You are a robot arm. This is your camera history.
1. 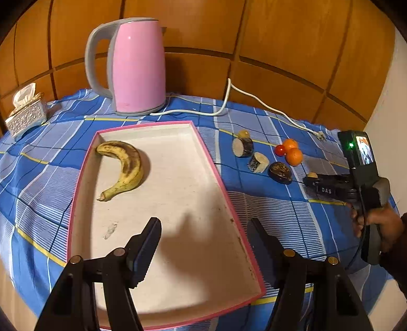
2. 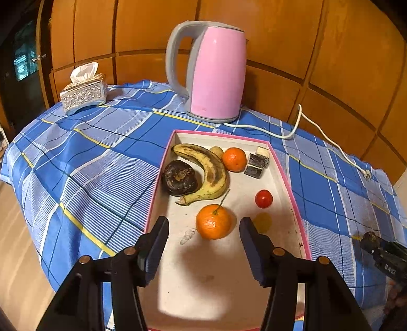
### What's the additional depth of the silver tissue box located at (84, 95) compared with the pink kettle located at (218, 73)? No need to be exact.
9 centimetres

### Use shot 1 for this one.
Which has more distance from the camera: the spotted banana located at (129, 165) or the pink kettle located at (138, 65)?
the pink kettle

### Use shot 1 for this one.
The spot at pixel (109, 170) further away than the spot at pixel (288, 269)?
yep

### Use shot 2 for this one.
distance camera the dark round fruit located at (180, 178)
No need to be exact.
21 centimetres

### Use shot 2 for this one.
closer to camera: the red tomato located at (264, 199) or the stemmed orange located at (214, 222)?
the stemmed orange

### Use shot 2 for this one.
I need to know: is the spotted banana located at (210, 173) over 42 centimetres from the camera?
nope

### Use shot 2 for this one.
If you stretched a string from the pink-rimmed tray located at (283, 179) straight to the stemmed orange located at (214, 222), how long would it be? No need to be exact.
14 centimetres

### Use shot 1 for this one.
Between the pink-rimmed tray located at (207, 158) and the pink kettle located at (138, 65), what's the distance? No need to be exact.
25 centimetres

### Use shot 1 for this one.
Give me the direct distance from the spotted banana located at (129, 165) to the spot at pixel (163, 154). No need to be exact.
7 centimetres

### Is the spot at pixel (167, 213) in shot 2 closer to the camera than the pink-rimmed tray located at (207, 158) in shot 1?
yep

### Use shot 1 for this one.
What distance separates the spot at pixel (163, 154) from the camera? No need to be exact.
26 centimetres

